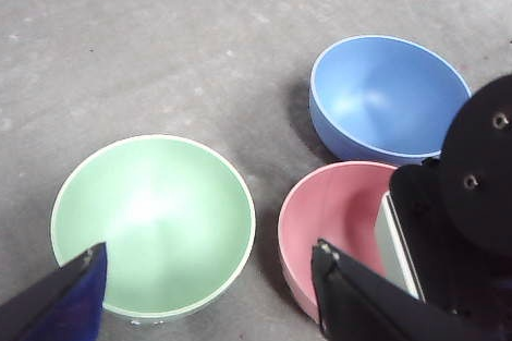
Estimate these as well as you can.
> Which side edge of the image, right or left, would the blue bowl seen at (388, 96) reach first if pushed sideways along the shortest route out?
right
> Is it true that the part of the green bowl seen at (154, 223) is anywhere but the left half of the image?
no
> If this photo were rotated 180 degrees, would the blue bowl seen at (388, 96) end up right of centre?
no
